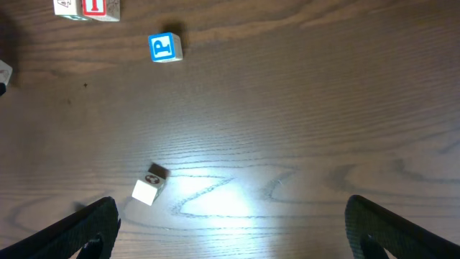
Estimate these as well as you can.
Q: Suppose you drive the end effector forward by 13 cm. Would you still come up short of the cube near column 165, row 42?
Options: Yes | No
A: Yes
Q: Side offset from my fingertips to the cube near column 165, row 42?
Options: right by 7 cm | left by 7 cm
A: left by 7 cm
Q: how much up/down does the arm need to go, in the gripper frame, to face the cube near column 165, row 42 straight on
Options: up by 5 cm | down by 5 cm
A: up by 5 cm
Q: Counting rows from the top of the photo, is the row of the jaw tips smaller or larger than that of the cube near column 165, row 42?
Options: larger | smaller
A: larger
